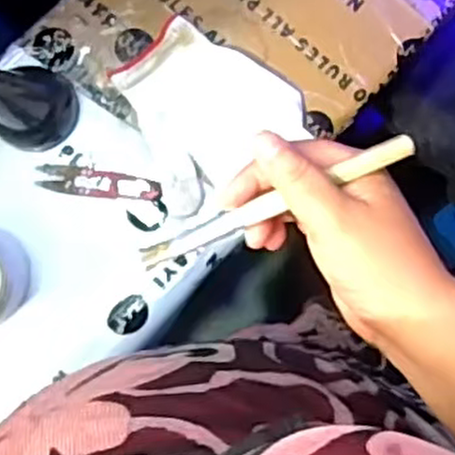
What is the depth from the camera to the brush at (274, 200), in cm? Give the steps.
Edge pixels: (142, 262), (412, 142)
Real size parallel to the image plane ≈ 14.6 cm
Size in pixels = √((412 − 142)² + (262 − 142)²) = 295 px
Focal length ≈ 740 px
Distance = focal length × real size ÷ size in pixels = 740 × 14.6 ÷ 295 = 36.6 cm
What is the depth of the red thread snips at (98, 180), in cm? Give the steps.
Edge pixels: (37, 172), (161, 188)
Real size parallel to the image plane ≈ 10.3 cm
Size in pixels = √((161 − 37)² + (188 − 172)²) = 125 px
Distance = focal length × real size ÷ size in pixels = 740 × 10.3 ÷ 125 = 61.0 cm
